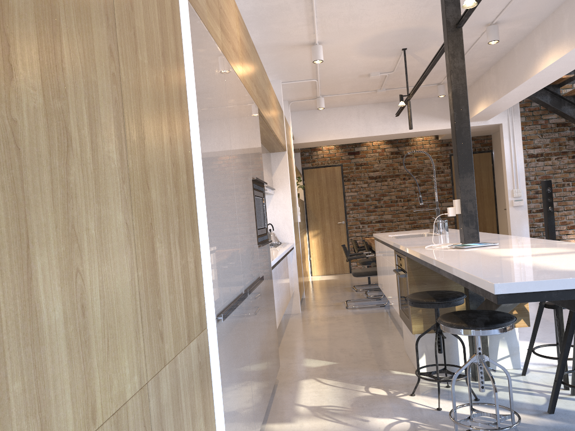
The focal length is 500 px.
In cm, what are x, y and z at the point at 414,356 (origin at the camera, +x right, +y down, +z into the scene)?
(92, 97, 363)

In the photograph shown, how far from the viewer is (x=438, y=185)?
31.3 ft

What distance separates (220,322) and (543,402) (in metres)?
2.08

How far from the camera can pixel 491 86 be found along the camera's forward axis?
6.39 m

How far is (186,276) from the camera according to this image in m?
1.49

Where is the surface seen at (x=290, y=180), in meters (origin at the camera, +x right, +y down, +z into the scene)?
(0.04, -0.54, 6.33)

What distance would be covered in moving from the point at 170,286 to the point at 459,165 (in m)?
2.45

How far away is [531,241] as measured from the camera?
302cm

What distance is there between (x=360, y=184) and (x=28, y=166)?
9.12m

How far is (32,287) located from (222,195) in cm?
139

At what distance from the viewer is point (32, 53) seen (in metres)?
0.77

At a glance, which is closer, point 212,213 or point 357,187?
point 212,213

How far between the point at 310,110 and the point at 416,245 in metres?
4.91

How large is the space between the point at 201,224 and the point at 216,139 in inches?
19.8

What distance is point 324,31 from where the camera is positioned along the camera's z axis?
4608 millimetres

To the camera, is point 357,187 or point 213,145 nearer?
point 213,145

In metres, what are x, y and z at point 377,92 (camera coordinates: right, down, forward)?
(1.27, -1.83, 7.01)

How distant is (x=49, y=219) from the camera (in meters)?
0.78

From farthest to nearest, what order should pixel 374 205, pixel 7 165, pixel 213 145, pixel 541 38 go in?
pixel 374 205 > pixel 541 38 > pixel 213 145 > pixel 7 165

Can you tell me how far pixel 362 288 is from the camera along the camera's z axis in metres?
7.64

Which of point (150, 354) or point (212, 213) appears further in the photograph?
point (212, 213)

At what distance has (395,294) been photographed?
14.2ft

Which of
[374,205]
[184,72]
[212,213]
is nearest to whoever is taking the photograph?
[184,72]
